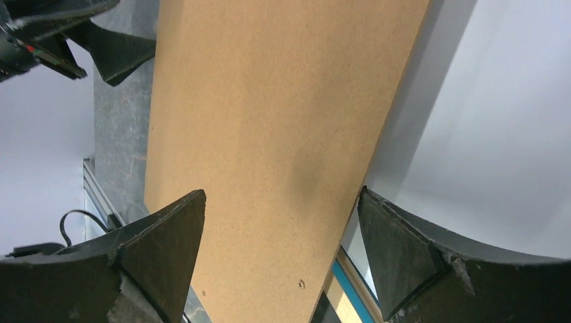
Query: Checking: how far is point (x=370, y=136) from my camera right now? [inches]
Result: About 5.9 in from the camera.
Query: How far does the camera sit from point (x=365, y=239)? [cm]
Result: The camera is 13.3 cm from point (x=365, y=239).
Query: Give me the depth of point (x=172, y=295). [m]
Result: The camera is 0.103 m from point (x=172, y=295).
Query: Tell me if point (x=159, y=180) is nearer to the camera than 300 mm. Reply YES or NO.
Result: NO
